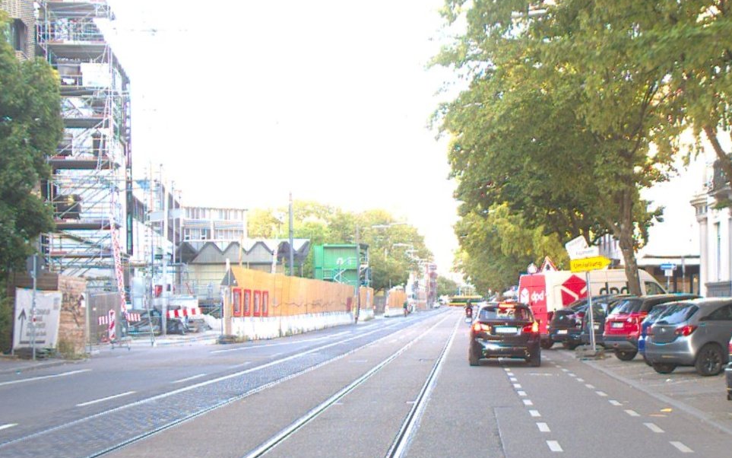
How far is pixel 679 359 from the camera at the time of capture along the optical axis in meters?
24.1

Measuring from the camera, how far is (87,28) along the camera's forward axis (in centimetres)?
6389

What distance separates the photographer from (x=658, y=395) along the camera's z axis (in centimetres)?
1981

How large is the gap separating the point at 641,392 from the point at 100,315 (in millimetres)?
32950

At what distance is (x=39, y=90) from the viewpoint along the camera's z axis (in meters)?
37.5

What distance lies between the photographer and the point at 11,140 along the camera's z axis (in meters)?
36.3

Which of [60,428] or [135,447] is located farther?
[60,428]

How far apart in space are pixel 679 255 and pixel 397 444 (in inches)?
2173

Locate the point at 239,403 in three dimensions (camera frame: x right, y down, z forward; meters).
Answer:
(-1.99, 2.63, 19.50)

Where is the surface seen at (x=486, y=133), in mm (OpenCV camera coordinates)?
(3224, -2422, 32739)

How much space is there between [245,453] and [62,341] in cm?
2860

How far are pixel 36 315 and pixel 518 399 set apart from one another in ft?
66.1

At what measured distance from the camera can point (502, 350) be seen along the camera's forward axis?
2986 cm

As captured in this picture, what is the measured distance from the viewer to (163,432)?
49.7 ft

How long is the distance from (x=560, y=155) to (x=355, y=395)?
1795 cm

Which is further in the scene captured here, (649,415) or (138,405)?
(138,405)

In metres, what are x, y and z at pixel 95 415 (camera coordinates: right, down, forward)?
(-3.88, 2.55, 17.84)

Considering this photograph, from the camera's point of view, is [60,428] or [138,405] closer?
[60,428]

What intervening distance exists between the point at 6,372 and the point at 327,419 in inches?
718

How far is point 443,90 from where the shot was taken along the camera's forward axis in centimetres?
3702

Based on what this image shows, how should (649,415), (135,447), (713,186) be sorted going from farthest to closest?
(713,186) → (649,415) → (135,447)

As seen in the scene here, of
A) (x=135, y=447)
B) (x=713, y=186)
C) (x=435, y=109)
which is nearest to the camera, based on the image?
(x=135, y=447)

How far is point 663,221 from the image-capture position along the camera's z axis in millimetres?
55084
